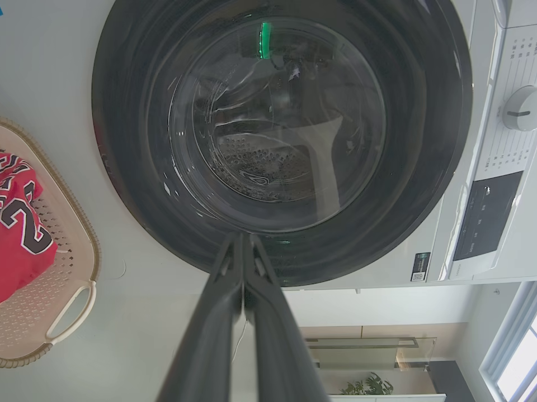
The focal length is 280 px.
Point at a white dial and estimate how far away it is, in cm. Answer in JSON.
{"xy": [526, 109], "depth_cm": 27.2}
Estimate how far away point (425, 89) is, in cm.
27.1
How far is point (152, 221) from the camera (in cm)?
39.2
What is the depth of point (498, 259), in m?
0.389
